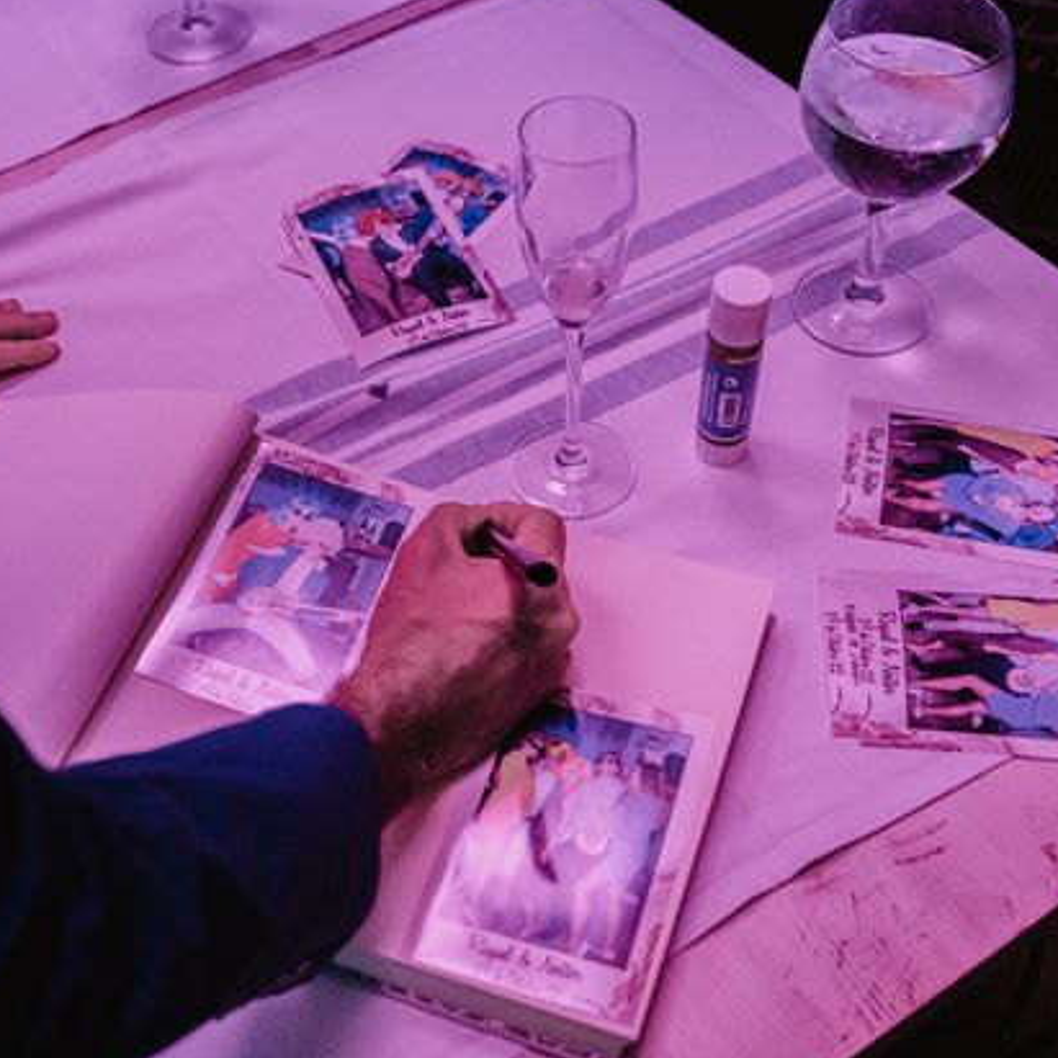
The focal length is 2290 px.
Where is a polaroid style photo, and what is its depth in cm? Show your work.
Pixel: (572, 858)
Edges: (505, 989), (647, 706)
Span in the image = sqrt((647 - 505)**2 + (989 - 706)**2) = 317 px
True span ~ 12.5 cm
Depth = focal length * true span / span in the image = 2290 * 12.5 / 317 = 90.3 cm
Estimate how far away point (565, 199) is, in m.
1.015
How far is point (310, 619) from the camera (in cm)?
98.7
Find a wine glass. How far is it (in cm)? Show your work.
Pixel: (577, 284)
Edges: (572, 516), (577, 99)
Span in the image = sqrt((577 - 572)**2 + (516 - 99)**2) = 417 px
True span ~ 18.7 cm
Depth = focal length * true span / span in the image = 2290 * 18.7 / 417 = 102.7 cm
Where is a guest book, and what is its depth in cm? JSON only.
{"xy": [276, 611], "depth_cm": 98.9}
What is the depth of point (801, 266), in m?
1.134
